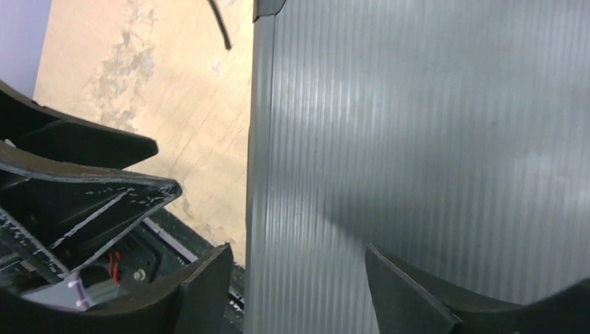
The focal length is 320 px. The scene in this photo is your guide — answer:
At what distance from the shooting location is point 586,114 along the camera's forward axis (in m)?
0.132

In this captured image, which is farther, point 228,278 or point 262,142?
point 262,142

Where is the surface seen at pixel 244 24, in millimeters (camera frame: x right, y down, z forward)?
(-51, -145, 329)

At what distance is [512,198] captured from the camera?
14.6 centimetres

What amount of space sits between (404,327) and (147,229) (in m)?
0.383

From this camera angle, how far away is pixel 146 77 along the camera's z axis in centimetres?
39.8

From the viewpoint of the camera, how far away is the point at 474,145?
152 mm

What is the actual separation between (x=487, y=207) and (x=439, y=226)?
24 millimetres

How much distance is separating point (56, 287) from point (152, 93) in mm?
343

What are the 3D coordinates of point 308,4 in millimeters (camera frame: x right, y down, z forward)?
(8, -96, 190)

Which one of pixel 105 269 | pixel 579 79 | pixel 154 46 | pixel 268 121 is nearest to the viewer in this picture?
pixel 579 79

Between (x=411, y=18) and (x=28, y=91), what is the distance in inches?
24.00

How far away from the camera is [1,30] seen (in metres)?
0.469

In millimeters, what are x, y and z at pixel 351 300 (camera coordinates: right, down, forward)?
(33, 78, 185)

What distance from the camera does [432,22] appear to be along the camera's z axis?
15.9cm

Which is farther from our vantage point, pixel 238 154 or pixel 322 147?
pixel 238 154

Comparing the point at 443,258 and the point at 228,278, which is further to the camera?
the point at 443,258

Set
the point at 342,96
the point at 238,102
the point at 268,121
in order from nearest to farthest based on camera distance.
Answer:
the point at 342,96 → the point at 268,121 → the point at 238,102

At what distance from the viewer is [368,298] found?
18.0 cm

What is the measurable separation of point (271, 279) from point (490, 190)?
139 millimetres

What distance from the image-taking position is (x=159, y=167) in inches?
15.54

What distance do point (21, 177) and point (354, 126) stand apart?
0.561ft

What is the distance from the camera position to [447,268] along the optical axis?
160 millimetres
